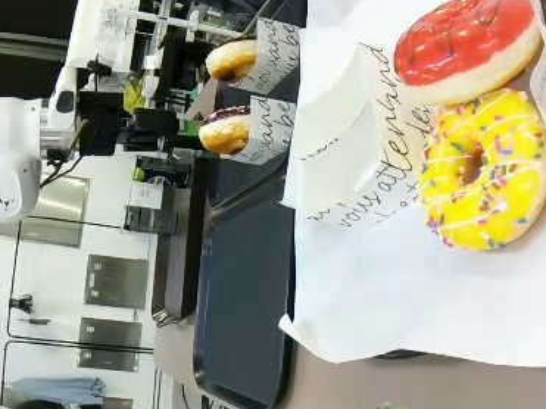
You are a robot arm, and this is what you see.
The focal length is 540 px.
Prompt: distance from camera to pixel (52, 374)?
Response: 2269 millimetres.

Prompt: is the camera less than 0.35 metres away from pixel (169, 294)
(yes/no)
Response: No.

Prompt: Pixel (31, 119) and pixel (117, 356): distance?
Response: 1993 millimetres.

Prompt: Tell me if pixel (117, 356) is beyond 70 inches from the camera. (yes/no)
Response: Yes.

